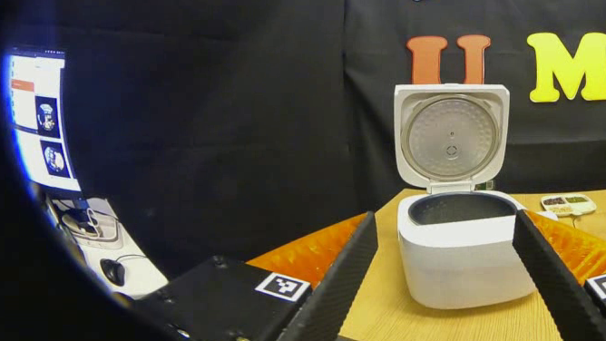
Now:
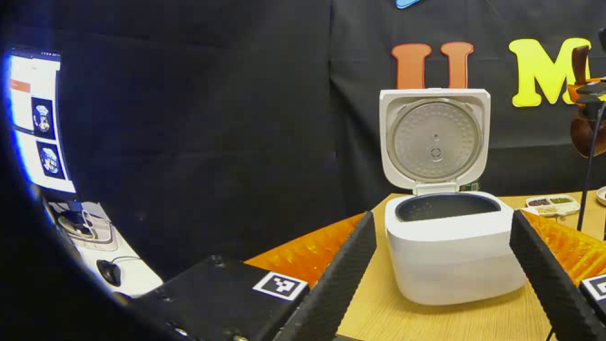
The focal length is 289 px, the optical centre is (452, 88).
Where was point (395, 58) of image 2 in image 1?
[410, 51]
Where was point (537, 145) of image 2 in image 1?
[556, 142]
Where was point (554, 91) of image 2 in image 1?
[573, 86]
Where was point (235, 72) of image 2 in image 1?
[246, 65]
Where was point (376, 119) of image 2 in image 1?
[390, 115]
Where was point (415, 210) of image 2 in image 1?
[429, 210]
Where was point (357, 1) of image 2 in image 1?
out of view
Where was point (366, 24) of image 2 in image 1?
[381, 16]
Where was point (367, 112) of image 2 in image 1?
[382, 107]
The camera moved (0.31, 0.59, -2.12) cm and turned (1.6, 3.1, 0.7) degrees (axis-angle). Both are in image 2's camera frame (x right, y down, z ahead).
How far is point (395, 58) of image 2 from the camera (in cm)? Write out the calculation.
Match in image 1: (410, 51)
Lens distortion: small
With the camera's turn undone = (410, 51) rotated by (-1.6, -3.1, -0.7) degrees = (394, 59)
Shift in x = 394 - 395 = -1 px, too small to triangulate
Estimated depth ≈ 111.6 cm
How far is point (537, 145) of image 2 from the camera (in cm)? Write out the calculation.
Match in image 1: (556, 142)
Lens distortion: too large to triangulate
Estimated depth ≈ 103.8 cm
